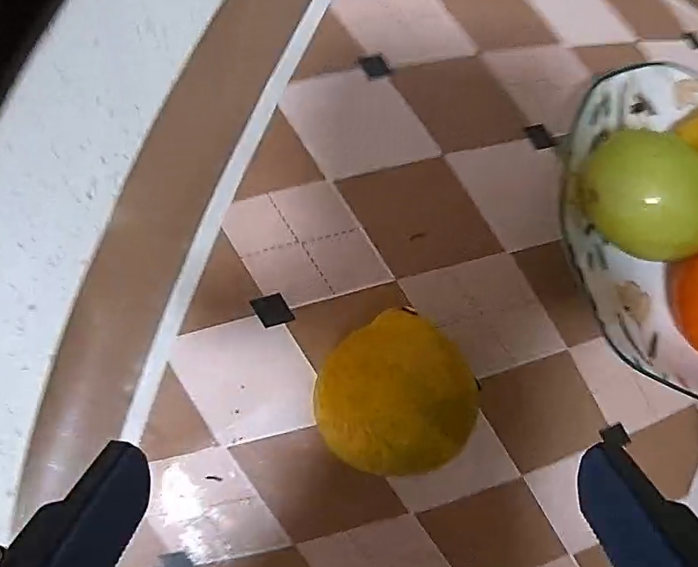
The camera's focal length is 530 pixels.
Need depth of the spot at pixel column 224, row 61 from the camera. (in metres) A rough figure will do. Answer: The camera is 0.23 m from the spot at pixel column 224, row 61.
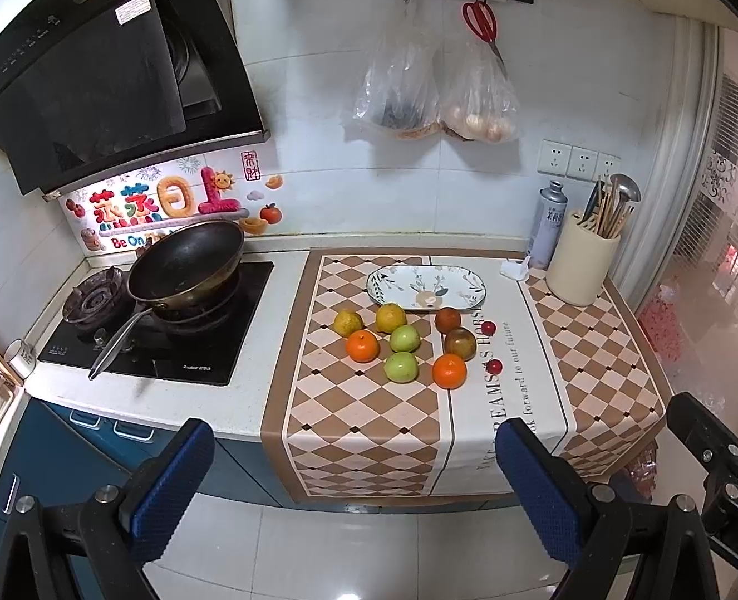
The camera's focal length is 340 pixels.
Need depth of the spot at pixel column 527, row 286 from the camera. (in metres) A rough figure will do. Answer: The camera is 0.82 m from the spot at pixel column 527, row 286.
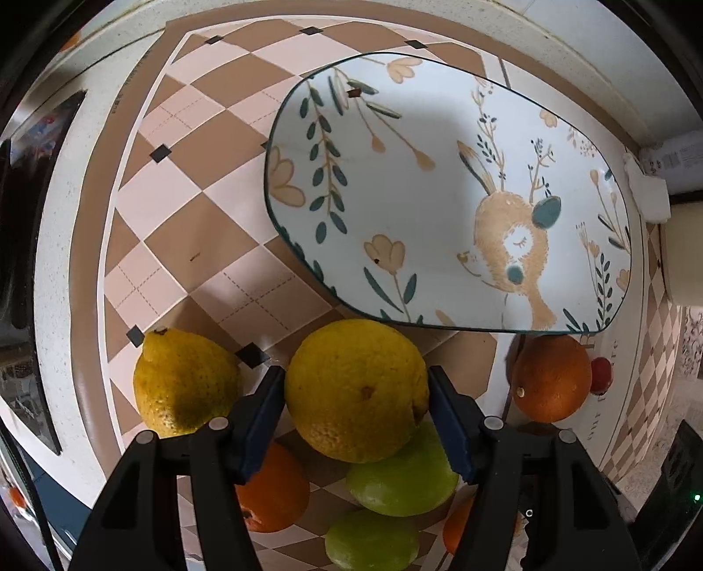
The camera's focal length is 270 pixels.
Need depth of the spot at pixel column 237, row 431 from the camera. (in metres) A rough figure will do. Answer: The camera is 0.07 m from the spot at pixel column 237, row 431.
